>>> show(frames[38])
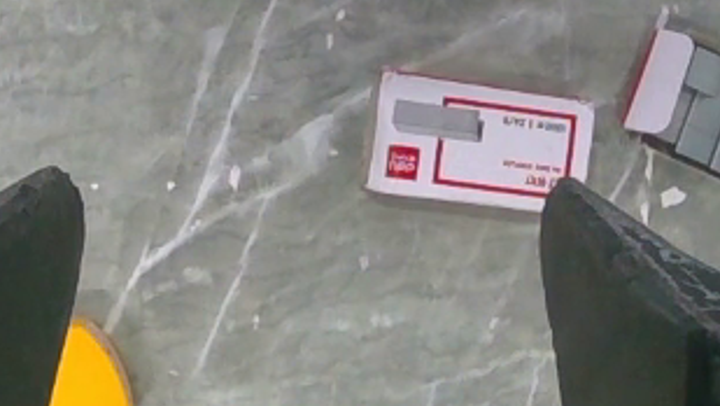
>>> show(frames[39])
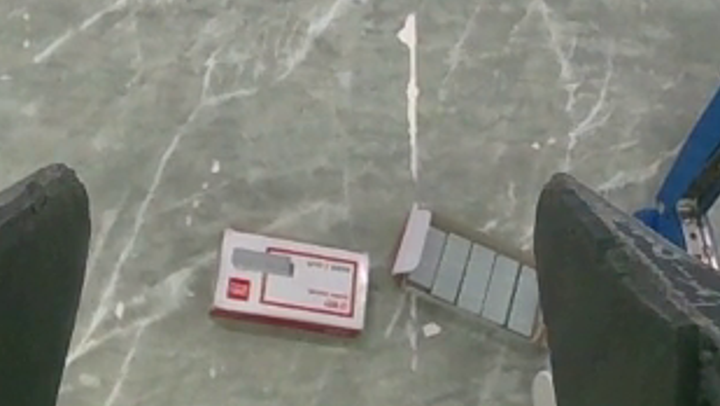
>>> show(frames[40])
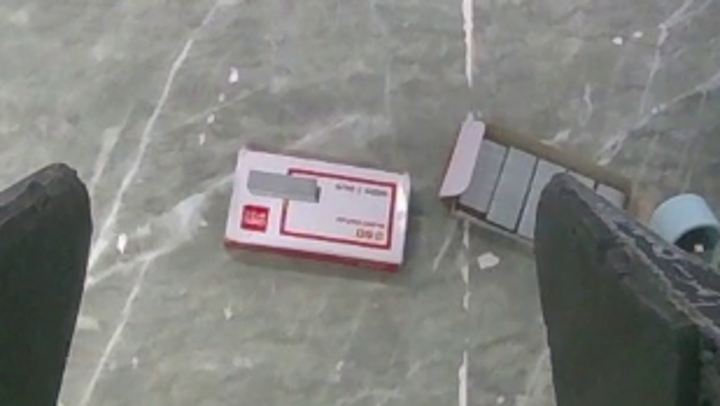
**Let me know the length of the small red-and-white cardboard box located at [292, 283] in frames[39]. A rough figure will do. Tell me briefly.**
About 68 mm, I think.

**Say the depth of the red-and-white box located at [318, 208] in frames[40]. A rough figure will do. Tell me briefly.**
I'd say 390 mm.

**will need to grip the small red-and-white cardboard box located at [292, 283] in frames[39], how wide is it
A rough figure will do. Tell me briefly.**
That'd be about 37 mm.

